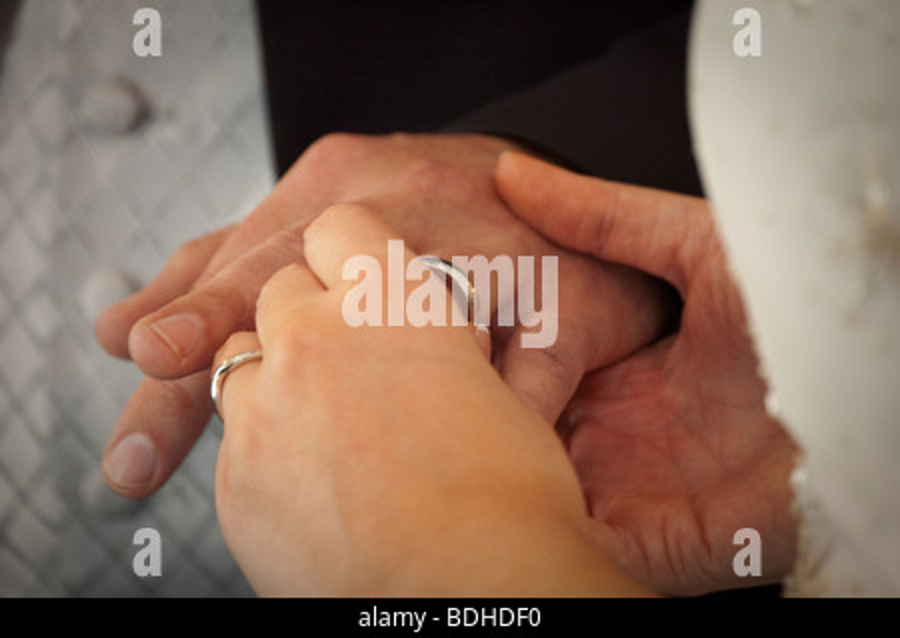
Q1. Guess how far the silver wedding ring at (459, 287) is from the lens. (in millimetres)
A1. ~330 mm

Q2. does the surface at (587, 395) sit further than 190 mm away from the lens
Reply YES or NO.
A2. YES

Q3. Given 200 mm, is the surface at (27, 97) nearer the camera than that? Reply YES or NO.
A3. NO

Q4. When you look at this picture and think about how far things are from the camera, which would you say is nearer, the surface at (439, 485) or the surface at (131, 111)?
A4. The surface at (439, 485)

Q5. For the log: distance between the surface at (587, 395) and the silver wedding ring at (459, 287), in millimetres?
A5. ~71 mm

